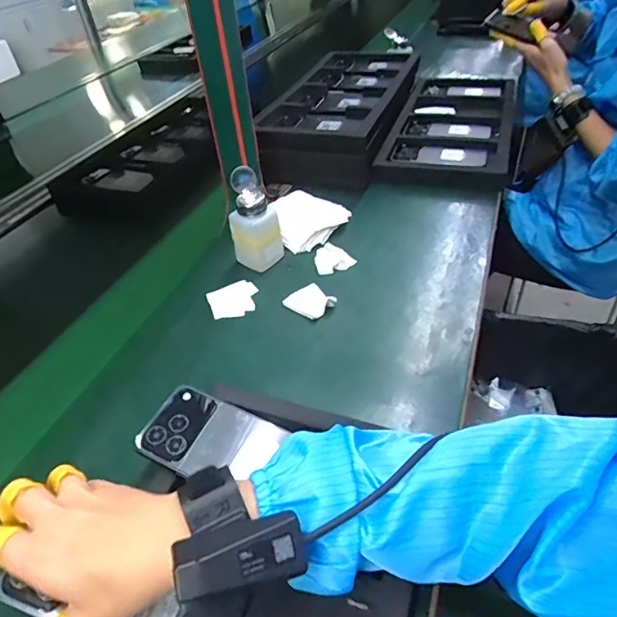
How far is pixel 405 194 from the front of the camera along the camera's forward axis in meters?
0.756

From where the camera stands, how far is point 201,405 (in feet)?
1.420

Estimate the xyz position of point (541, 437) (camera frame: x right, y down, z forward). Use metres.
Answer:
(0.132, 0.073, 0.271)

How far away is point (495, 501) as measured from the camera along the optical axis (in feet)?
0.888

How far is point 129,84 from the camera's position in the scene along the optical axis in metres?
1.925

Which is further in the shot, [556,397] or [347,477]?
[556,397]

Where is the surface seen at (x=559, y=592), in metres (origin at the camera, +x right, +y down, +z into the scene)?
(0.131, 0.148, 0.252)

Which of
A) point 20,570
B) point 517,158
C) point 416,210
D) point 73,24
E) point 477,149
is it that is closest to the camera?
point 20,570

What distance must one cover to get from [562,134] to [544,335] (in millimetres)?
358

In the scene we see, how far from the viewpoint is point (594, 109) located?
2.371 feet

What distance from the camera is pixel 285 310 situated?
0.584 metres

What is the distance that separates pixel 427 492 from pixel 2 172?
1354 mm

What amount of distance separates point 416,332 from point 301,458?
286mm

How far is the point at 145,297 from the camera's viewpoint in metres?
0.600

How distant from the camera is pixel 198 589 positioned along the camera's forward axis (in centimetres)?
23.3

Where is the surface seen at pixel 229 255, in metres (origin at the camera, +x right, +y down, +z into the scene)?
(-0.113, -0.076, 0.666)

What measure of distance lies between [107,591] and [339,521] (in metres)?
0.144

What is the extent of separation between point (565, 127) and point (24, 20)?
2030 millimetres

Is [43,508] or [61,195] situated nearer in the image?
[43,508]

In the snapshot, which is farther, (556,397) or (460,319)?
(556,397)

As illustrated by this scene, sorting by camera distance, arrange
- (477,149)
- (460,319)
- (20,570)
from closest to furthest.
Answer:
(20,570), (460,319), (477,149)

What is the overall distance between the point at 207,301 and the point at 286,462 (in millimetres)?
336

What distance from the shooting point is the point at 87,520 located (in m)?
0.293
